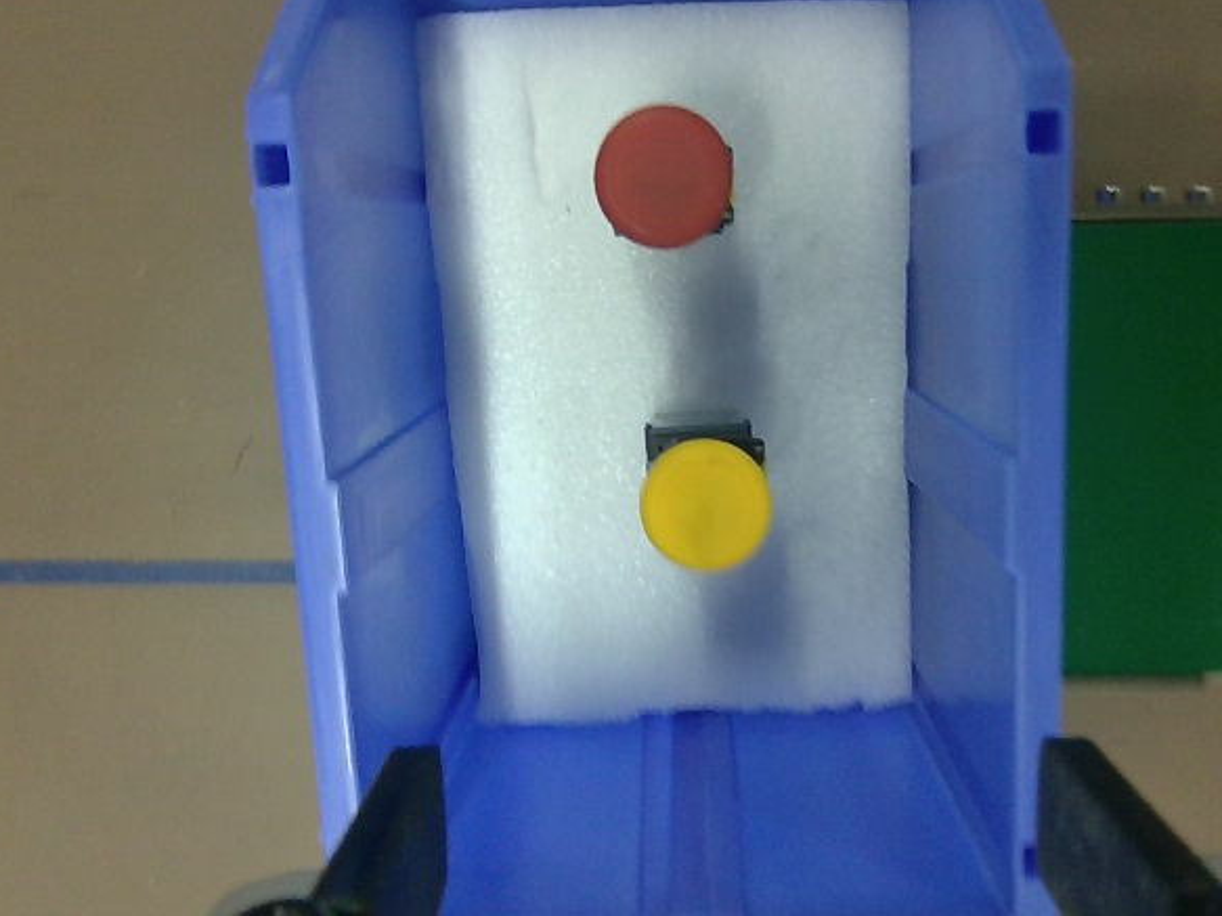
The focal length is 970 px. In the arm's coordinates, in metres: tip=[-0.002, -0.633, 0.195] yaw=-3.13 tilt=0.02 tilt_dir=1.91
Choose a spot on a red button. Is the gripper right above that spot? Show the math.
Red button: at (663, 162)
Going straight down, the gripper lands at: (700, 559)
Gap right in the image ≈ -0.008 m
Gap up in the image ≈ 0.111 m
Image right, in the arm's axes = (cos(yaw), sin(yaw)) = (cos(-3.13), sin(-3.13)) = (-1.000, -0.012)
Image up, in the arm's axes = (-sin(yaw), cos(yaw)) = (0.012, -1.000)
Move = gap right × image right + gap up × image up = -0.008 × (-1.000, -0.012) + 0.111 × (0.012, -1.000) = (0.009, -0.111) m
Target = tip + move = (-0.002, -0.633) + (0.009, -0.111) = (0.007, -0.744) m
Length of the move = √(0.009² + (-0.111)²) = 0.111 m
Lined up (within 0.02 m)? 0.111 ≥ 0.02, so no
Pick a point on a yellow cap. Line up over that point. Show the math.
Yellow cap: at (705, 491)
Going straight down, the gripper lands at: (700, 559)
Gap right in the image ≈ 0.001 m
Gap up in the image ≈ 0.020 m
Image right, in the arm's axes = (cos(yaw), sin(yaw)) = (cos(-3.13), sin(-3.13)) = (-1.000, -0.012)
Image up, in the arm's axes = (-sin(yaw), cos(yaw)) = (0.012, -1.000)
Move = gap right × image right + gap up × image up = 0.001 × (-1.000, -0.012) + 0.020 × (0.012, -1.000) = (-0.001, -0.020) m
Target = tip + move = (-0.002, -0.633) + (-0.001, -0.020) = (-0.003, -0.653) m
Length of the move = √((-0.001)² + (-0.020)²) = 0.02002 m
Already lined up (within 0.02 m)? 0.02002 ≥ 0.02, so no
